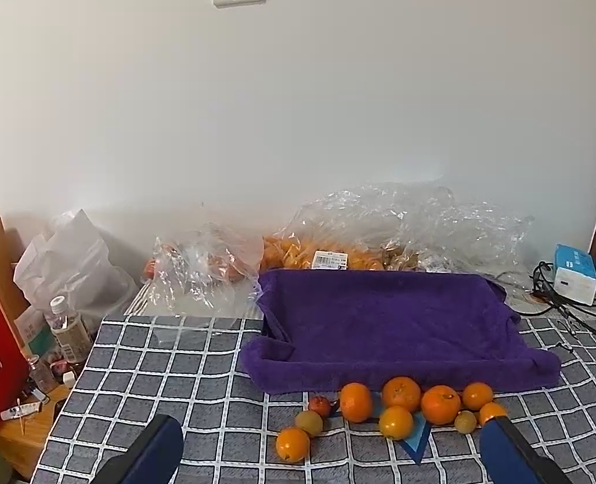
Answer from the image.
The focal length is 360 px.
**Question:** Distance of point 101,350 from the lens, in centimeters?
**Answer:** 41.2 cm

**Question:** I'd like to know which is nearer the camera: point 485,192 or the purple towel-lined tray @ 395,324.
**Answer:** the purple towel-lined tray @ 395,324

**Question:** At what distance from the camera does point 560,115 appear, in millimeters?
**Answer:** 541 mm

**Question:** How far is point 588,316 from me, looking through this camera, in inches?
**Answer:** 18.3 in

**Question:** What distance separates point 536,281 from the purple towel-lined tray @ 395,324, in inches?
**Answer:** 13.5 in

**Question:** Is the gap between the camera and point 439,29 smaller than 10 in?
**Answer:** no

